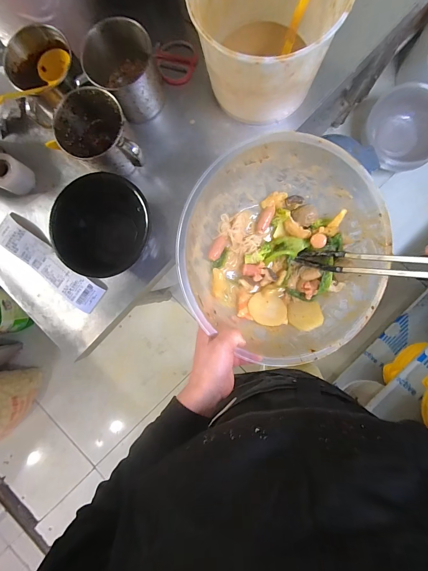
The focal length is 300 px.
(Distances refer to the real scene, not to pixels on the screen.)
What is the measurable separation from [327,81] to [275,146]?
260mm

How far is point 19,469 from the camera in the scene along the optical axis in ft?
4.65

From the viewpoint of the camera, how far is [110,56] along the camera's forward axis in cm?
49.7

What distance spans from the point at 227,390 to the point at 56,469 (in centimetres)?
146.5

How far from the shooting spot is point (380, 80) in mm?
1307

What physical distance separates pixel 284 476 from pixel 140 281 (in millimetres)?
408

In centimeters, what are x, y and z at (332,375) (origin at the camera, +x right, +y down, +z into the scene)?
(47.1, 35.5, 117.9)

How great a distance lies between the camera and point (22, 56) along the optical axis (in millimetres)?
481

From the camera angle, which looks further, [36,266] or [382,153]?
[382,153]

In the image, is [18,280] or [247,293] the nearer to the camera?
[247,293]

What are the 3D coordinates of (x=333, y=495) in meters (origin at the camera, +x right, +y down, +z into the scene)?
(0.085, 0.149, 0.211)

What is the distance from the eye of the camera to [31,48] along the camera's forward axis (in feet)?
1.57

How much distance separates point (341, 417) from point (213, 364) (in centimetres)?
14.6

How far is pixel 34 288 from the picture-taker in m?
0.58

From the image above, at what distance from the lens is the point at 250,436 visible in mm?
270

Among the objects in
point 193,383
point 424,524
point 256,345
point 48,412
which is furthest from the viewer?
point 48,412

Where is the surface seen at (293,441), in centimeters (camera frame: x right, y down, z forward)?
(6.9, 13.5, 25.8)

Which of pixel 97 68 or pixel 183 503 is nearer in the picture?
pixel 183 503

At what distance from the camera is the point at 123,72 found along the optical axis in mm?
535

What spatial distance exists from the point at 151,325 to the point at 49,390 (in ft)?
1.80

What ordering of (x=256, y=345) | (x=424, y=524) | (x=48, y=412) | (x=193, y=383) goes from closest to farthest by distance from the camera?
(x=424, y=524)
(x=193, y=383)
(x=256, y=345)
(x=48, y=412)

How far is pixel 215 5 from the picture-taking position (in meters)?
0.45

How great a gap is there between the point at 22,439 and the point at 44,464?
159mm
